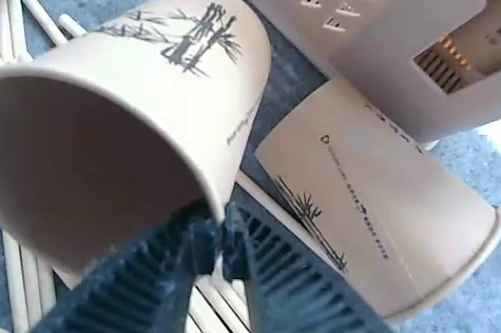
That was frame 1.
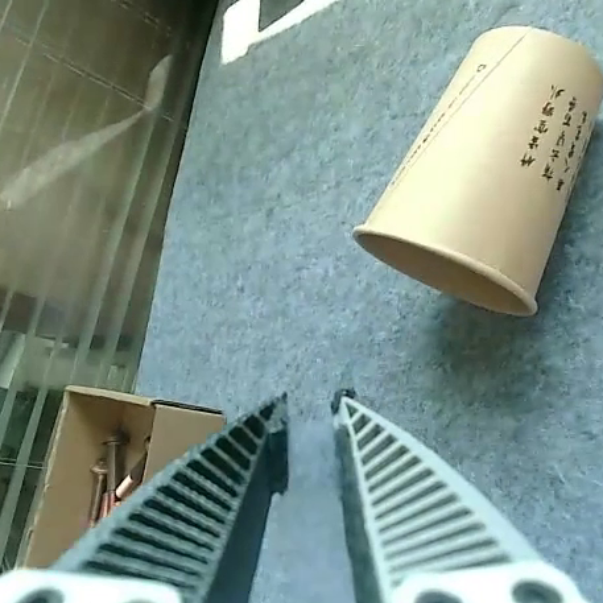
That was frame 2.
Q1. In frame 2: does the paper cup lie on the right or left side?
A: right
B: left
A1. A

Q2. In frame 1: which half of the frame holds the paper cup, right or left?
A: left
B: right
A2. B

